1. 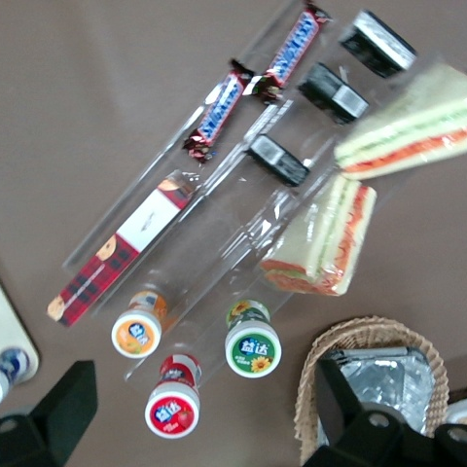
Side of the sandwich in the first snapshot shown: right.
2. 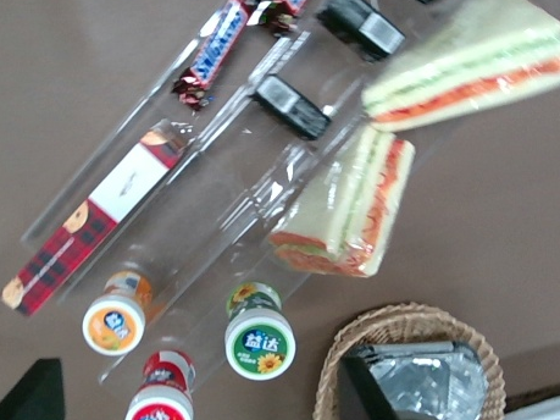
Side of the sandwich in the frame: right.
